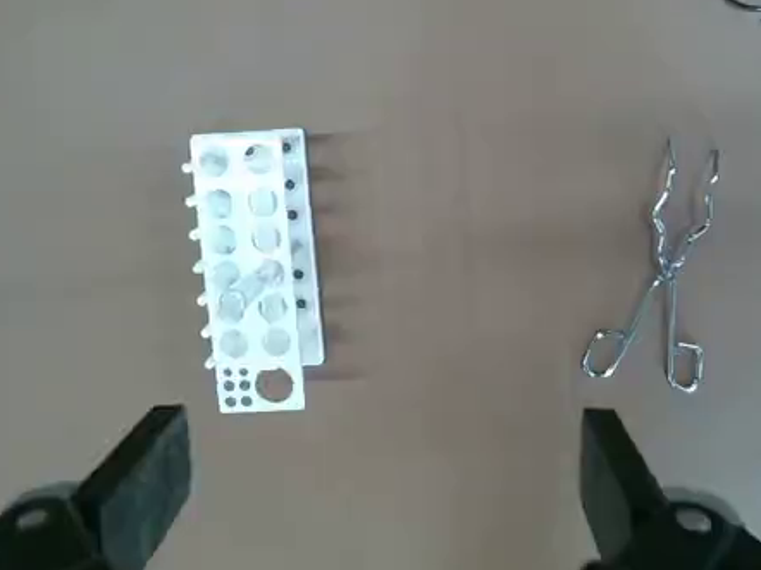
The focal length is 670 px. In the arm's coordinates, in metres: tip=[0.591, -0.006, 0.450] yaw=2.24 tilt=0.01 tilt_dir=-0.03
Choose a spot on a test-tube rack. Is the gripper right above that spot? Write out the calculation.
Test-tube rack: at (257, 267)
Going straight down, the gripper lands at: (427, 189)
Gap right in the picture ≈ -0.130 m
Gap up in the picture ≈ -0.049 m
Picture right, in the arm's axes = (cos(yaw), sin(yaw)) = (cos(2.24), sin(2.24)) = (-0.620, 0.784)
Picture up, in the arm's axes = (-sin(yaw), cos(yaw)) = (-0.784, -0.620)
Move = gap right × picture right + gap up × picture up = -0.130 × (-0.620, 0.784) + (-0.049) × (-0.784, -0.620) = (0.119, -0.072) m
New position = tip + move = (0.591, -0.006) + (0.119, -0.072) = (0.710, -0.078) m
Distance to move = √(0.119² + (-0.072)²) = 0.139 m
Lined up (within 0.02 m)? 0.139 ≥ 0.02, so no
